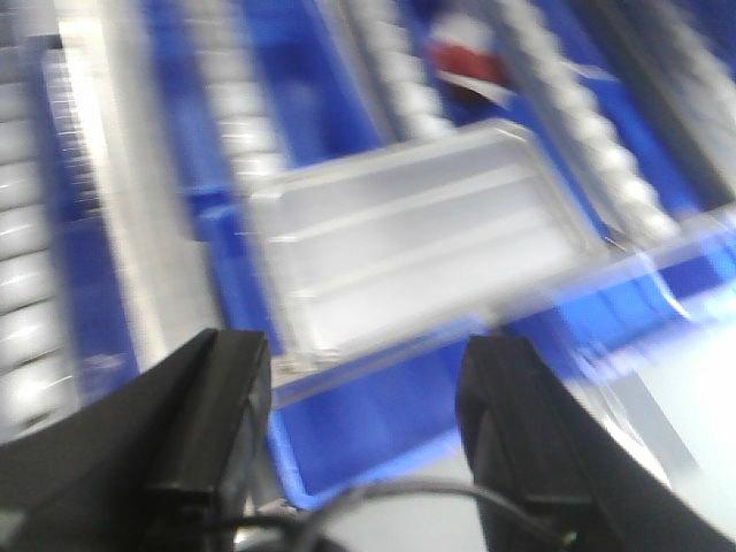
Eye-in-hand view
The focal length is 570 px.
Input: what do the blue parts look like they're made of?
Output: they look like plastic.
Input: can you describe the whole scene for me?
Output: two dark gripper fingers and a thin cable come in from the bottom of a blurry, tilted view. past them there's a pale grey rectangular piece with raised edges, surrounded by blue parts and long rows of whitish, bumpy shapes. a small red and white thing sits near the top, and a plain pale surface shows at the lower right.
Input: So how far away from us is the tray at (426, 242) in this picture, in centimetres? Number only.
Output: 36.7
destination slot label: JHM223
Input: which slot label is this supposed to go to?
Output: it's supposed to go to JHM223.
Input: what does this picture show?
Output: it's a blurry close-up of two dark gripper fingers over a silvery grey tray-like piece, with blue parts and rows of whitish bumpy shapes around it.
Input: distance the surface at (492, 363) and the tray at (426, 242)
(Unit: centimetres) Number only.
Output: 25.9
